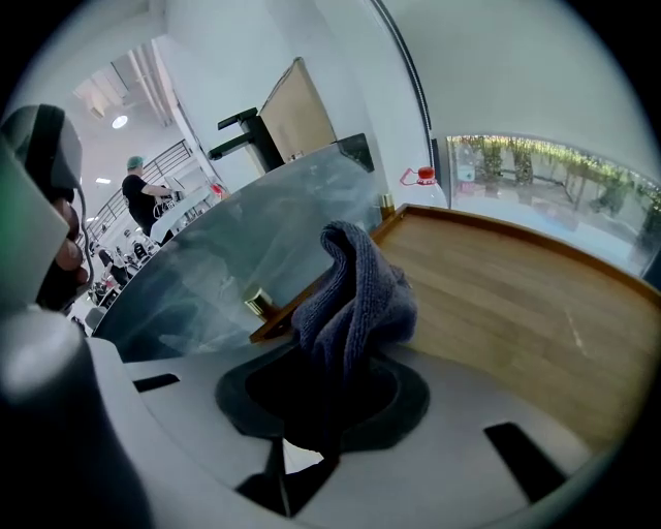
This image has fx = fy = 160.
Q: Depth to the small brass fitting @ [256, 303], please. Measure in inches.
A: 5.4
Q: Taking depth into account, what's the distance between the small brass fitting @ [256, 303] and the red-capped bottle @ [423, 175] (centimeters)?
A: 36.2
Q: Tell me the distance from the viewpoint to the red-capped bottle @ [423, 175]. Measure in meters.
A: 0.266
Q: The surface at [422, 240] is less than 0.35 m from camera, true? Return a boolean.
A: true
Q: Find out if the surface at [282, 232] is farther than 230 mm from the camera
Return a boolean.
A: false
